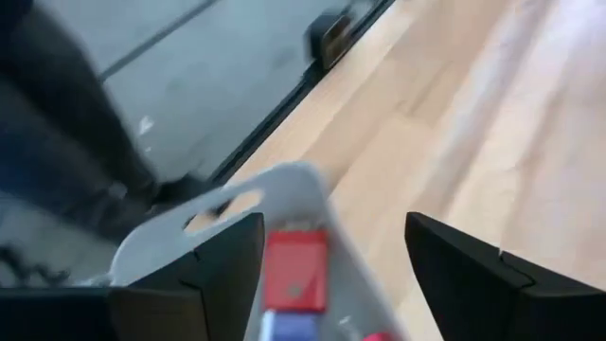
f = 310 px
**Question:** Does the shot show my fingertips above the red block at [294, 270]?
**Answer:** Yes

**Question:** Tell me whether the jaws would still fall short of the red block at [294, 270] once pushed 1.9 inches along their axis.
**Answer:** Yes

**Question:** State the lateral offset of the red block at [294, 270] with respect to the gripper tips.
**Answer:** Left 0.7 inches

